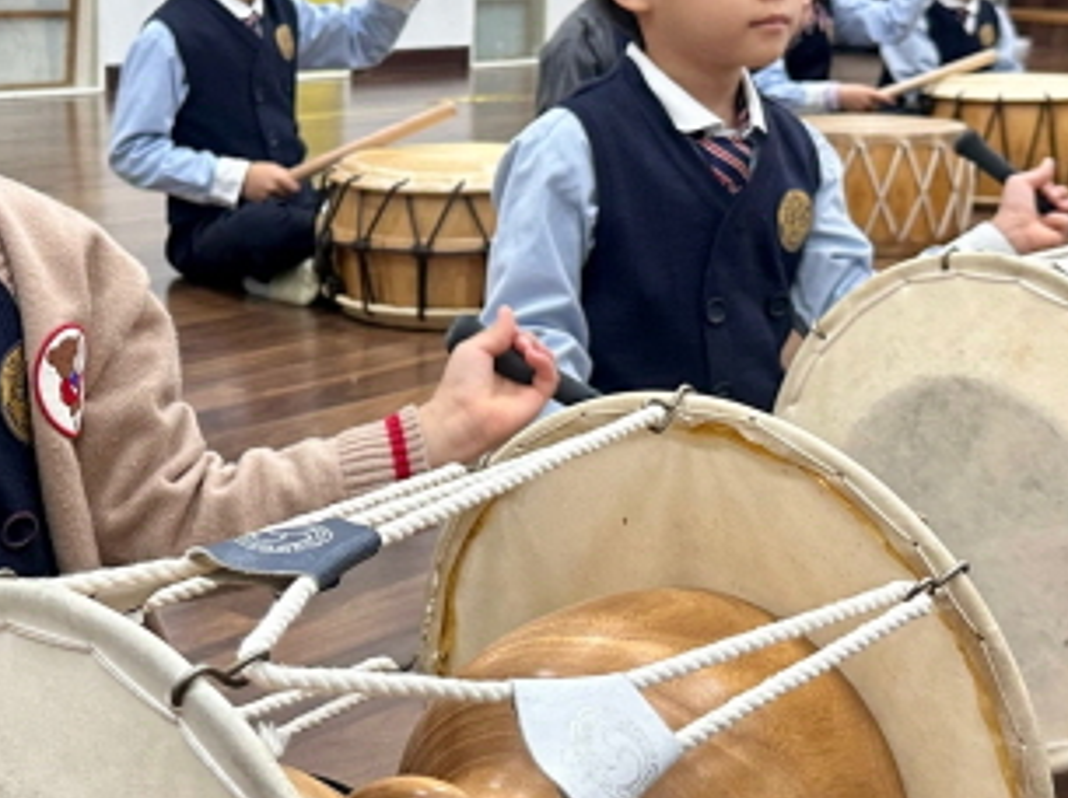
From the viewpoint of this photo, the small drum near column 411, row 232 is 3.9m away.
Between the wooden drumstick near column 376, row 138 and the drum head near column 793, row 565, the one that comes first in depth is the drum head.
